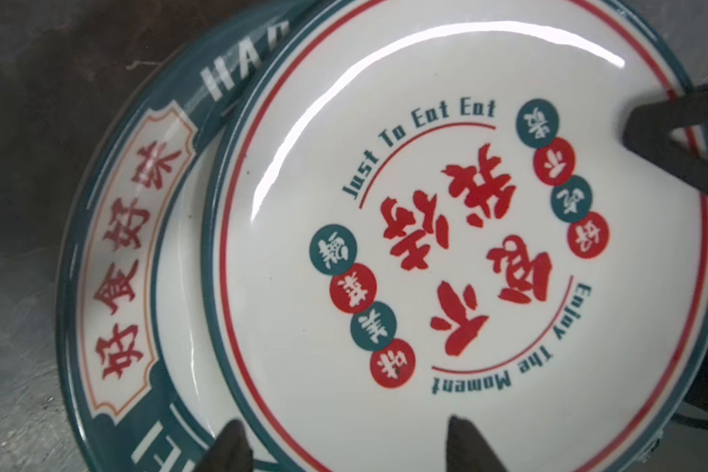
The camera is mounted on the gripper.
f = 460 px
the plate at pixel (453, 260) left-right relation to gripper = right
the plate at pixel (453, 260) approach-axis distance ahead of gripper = 3.4 in
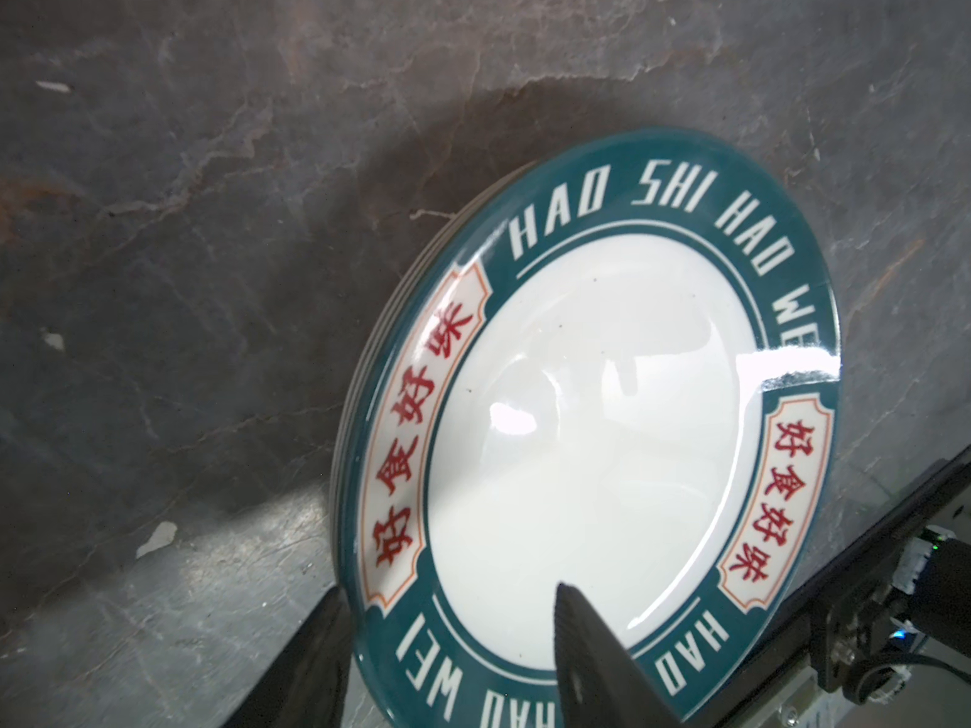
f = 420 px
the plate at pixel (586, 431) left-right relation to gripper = right
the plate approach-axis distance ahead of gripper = 2.3 in
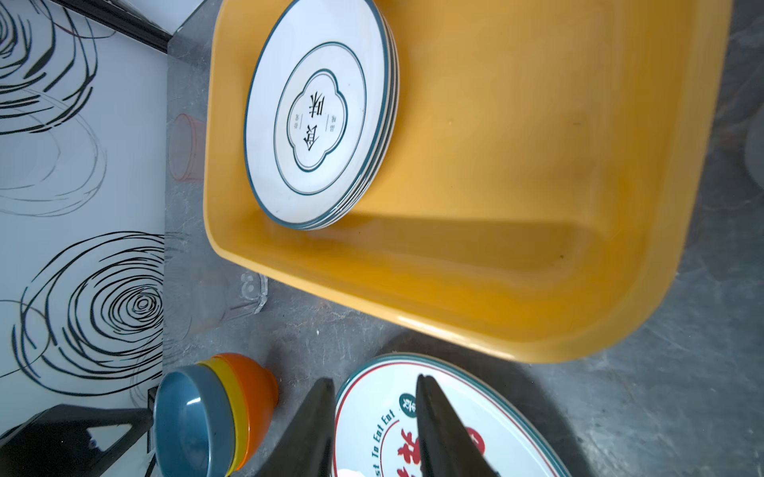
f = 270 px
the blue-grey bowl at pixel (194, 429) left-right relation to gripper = left
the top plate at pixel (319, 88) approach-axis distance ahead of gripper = 8.6 in
